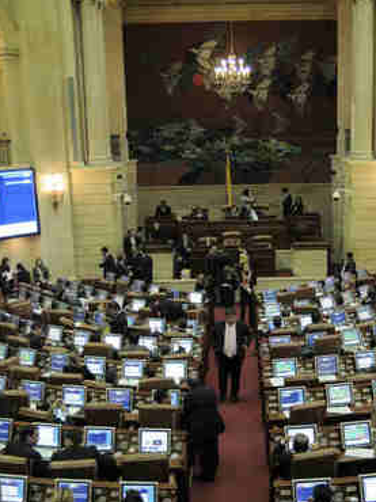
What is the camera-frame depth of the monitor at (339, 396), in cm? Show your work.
Edge pixels: (325, 394), (353, 394)
True size across the view ≈ 37.4 cm
Apparent size = 353 - 325 = 28 px
Focal length ≈ 650 px
Depth = focal length · true size / apparent size = 650 · 37.4 / 28 = 868.2 cm
